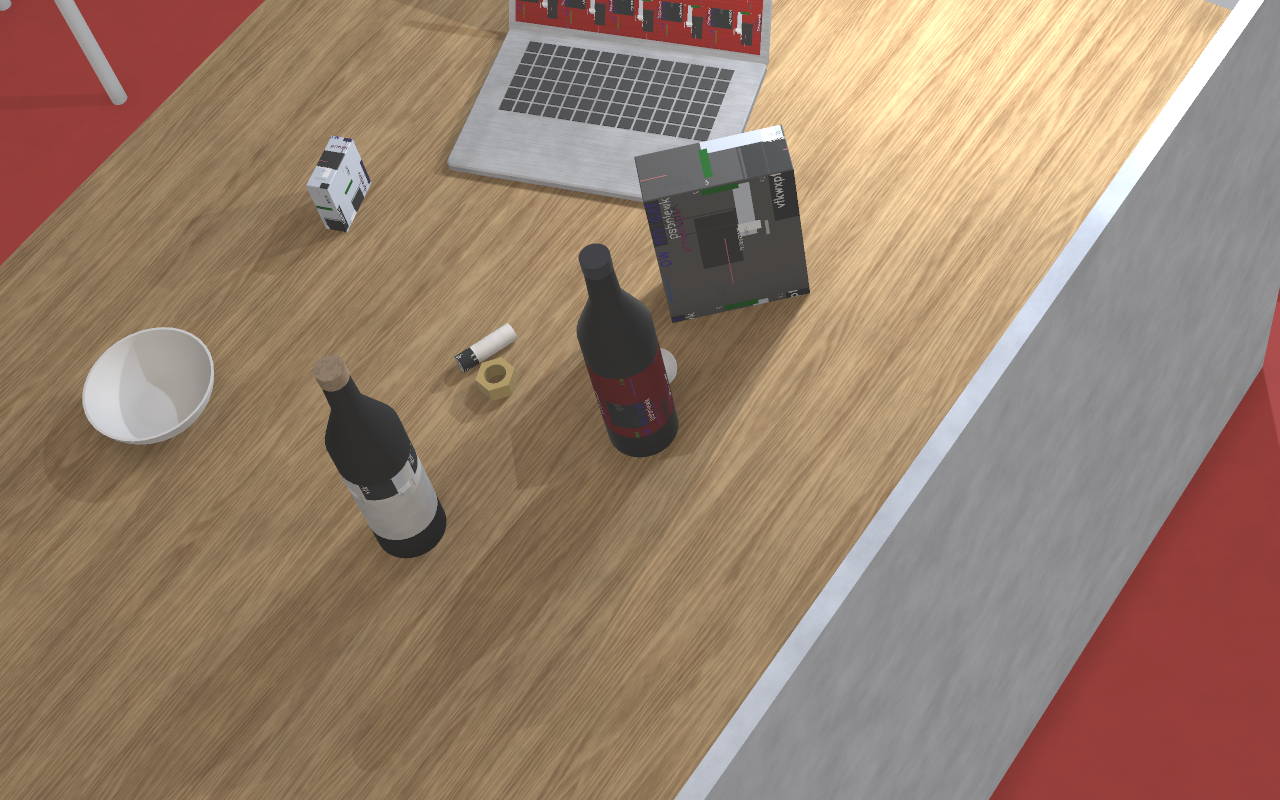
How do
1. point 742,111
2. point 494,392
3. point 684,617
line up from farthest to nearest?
point 742,111, point 494,392, point 684,617

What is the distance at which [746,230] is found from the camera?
1968 mm

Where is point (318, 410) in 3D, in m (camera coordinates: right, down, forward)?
(-0.354, 0.012, 2.092)

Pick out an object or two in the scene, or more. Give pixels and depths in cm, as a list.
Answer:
- laptop (612, 88): 226.7 cm
- bottle (379, 465): 182.3 cm

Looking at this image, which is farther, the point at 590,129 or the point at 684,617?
the point at 590,129

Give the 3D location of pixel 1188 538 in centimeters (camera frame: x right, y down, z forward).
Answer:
(74.7, 18.9, 258.8)

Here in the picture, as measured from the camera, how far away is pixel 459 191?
2232 millimetres

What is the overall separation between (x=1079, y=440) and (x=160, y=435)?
97.8 centimetres

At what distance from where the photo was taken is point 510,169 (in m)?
2.22

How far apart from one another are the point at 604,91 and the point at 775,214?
40.2 centimetres

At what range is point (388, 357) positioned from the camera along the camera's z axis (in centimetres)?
211.6

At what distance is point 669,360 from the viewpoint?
2012 millimetres

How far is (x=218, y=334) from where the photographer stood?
7.124 ft

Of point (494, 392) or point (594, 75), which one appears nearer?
point (494, 392)

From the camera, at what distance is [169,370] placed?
2.14m

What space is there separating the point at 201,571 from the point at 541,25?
31.38 inches

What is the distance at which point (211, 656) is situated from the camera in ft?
6.38

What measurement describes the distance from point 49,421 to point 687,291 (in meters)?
0.74
